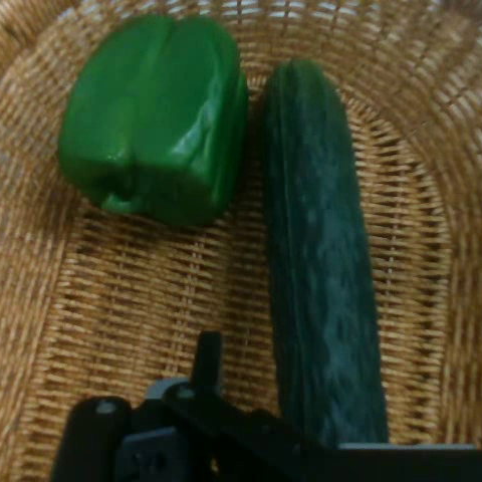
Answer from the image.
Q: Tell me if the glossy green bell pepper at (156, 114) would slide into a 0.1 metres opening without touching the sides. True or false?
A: True.
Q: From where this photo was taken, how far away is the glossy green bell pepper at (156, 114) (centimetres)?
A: Roughly 22.6 centimetres.
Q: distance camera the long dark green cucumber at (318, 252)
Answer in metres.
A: Roughly 0.213 metres.
